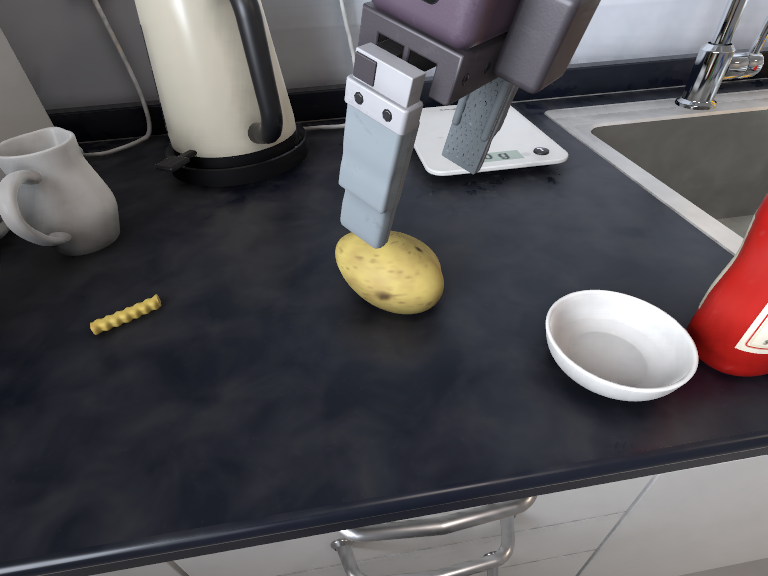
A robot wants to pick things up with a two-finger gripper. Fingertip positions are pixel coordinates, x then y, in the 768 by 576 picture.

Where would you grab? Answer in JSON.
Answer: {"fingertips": [[64, 343], [187, 297]]}

